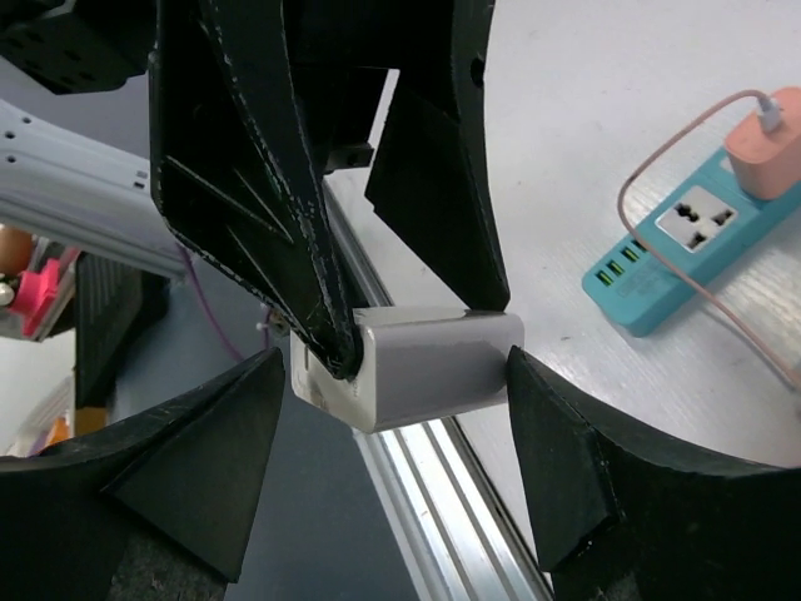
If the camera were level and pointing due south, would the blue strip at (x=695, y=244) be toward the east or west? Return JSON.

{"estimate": "west"}

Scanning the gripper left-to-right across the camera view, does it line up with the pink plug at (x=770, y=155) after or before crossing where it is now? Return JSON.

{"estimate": "after"}

